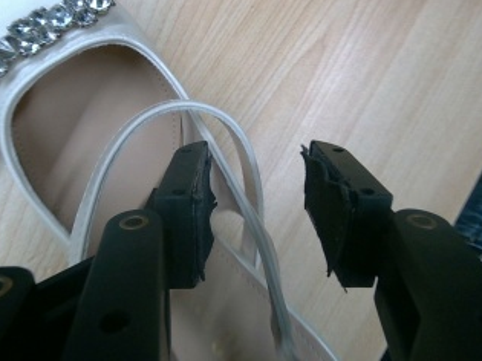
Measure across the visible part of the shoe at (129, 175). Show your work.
True size ~ 9.6 cm
Edges: (53, 228), (223, 113)
Size in pixels = sqrt((223 - 53)**2 + (228 - 113)**2) = 205 px
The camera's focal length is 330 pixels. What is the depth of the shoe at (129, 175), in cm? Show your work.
Depth = focal length * true size / size in pixels = 330 * 9.6 / 205 = 15.5 cm
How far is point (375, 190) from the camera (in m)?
0.080
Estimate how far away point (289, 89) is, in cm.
16.9
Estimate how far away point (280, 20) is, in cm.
16.6
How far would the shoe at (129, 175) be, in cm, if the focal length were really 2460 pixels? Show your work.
Depth = focal length * true size / size in pixels = 2460 * 9.6 / 205 = 115.2 cm
